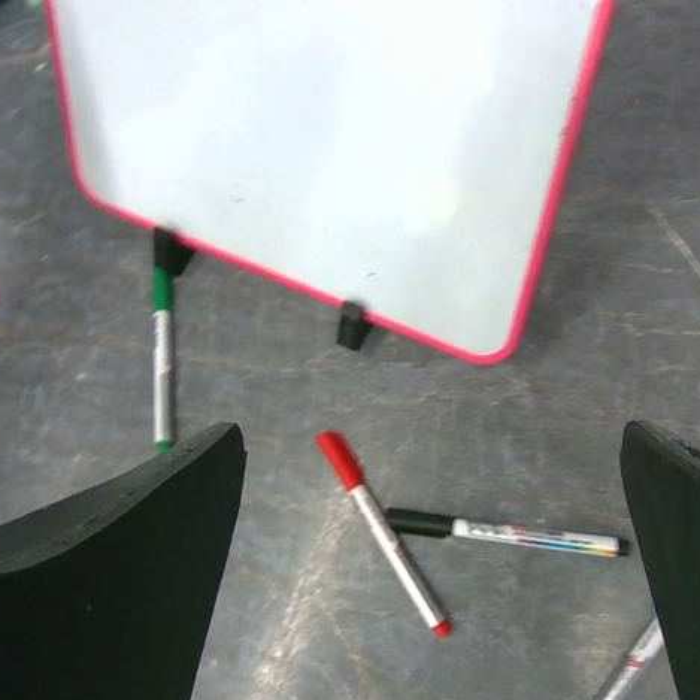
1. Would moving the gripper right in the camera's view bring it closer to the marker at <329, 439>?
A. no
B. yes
A
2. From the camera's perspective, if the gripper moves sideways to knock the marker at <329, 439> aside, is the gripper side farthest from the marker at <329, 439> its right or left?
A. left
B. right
B
